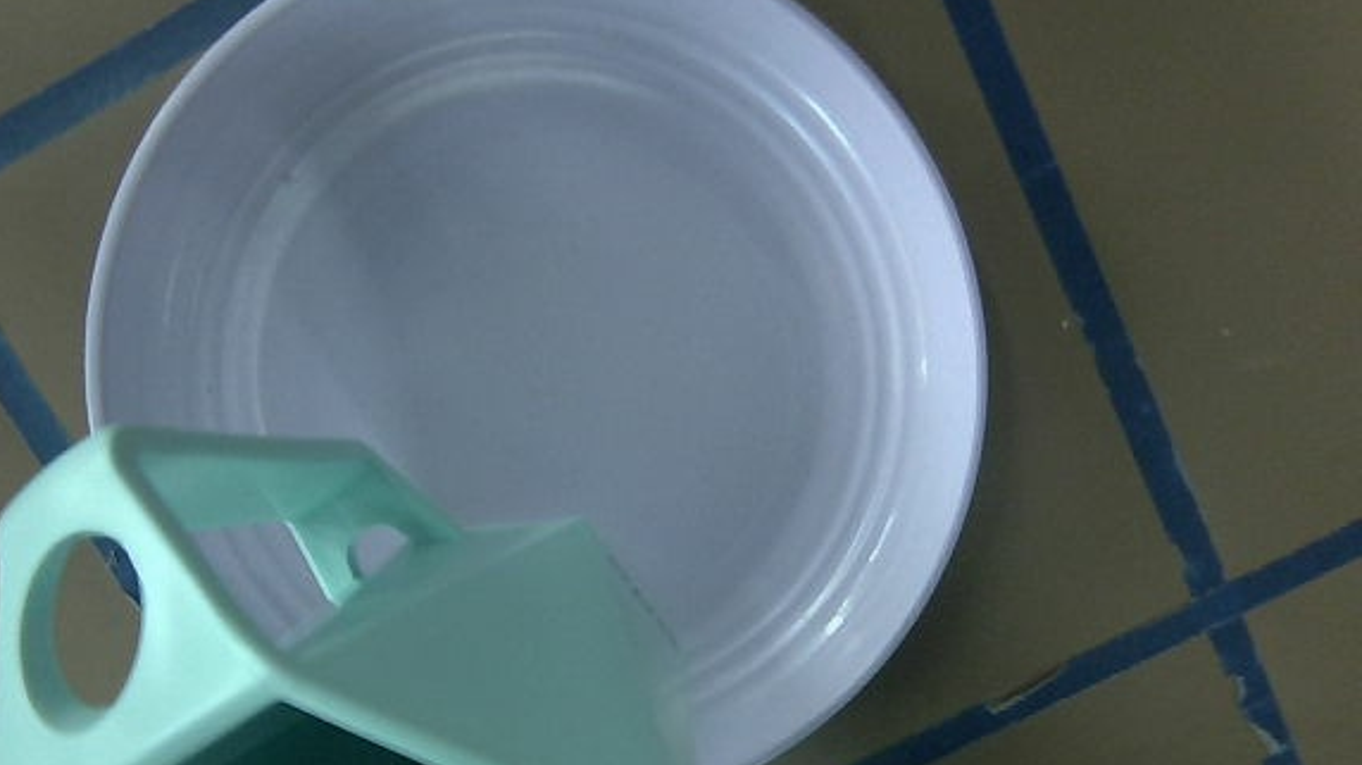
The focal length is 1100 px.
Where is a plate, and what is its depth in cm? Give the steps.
Position in the image: (548, 220)
Endpoints: (196, 65), (960, 518)
Apparent span = sqrt((960 - 196)^2 + (518 - 65)^2) = 888 px
Physical span ≈ 19.2 cm
Distance = focal length * physical span / apparent span = 1100 * 19.2 / 888 = 23.8 cm
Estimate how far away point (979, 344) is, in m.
0.24
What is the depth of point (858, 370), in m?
0.26
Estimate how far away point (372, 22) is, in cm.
23.5
